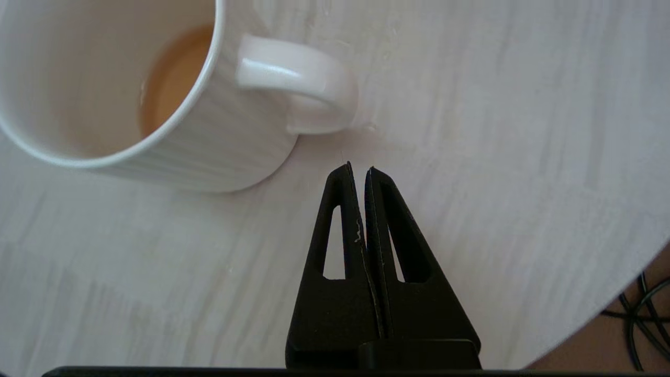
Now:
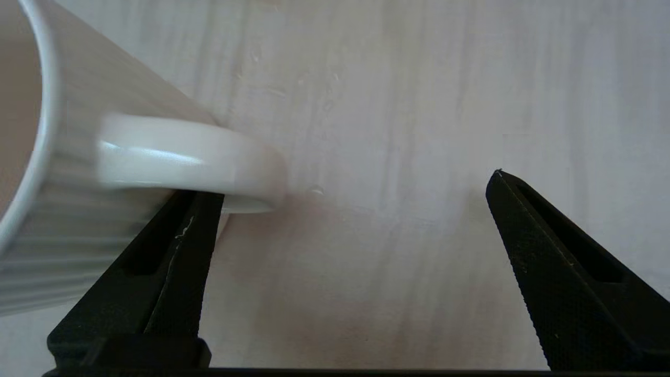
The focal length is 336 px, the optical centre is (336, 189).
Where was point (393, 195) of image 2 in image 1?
[435, 134]
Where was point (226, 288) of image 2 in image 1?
[290, 200]
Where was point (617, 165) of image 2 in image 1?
[630, 122]
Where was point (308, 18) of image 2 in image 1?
out of view
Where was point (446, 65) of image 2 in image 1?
[491, 27]
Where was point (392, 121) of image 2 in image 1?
[440, 73]
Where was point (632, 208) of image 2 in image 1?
[638, 158]
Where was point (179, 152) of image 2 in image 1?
[293, 66]
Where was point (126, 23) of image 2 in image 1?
out of view
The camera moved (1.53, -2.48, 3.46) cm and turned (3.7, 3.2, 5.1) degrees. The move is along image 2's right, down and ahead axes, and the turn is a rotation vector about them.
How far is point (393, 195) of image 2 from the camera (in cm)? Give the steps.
In image 1: (435, 134)
Lens distortion: small
With the camera's turn undone = (435, 134) rotated by (-3.7, -3.2, -5.1) degrees = (410, 149)
Parallax in y = 149 - 195 = -46 px
Pixels from centre = 149 - 189 = -40 px
Depth = (focal length · move down - pixels from centre · move ahead) / parallax = (336 · (-2.48) - (-40) · 3.46) / (-46) = (-833.28 - (-138.4)) / (-46) = -694.88 / (-46) = 15.1 cm
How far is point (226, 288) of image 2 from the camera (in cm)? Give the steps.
In image 1: (290, 200)
Lens distortion: small
With the camera's turn undone = (290, 200) rotated by (-3.7, -3.2, -5.1) degrees = (273, 227)
Parallax in y = 227 - 288 = -61 px
Pixels from centre = 227 - 189 = 38 px
Depth = (focal length · move down - pixels from centre · move ahead) / parallax = (336 · (-2.48) - 38 · 3.46) / (-61) = (-833.28 - 131.48) / (-61) = -964.76 / (-61) = 15.8 cm
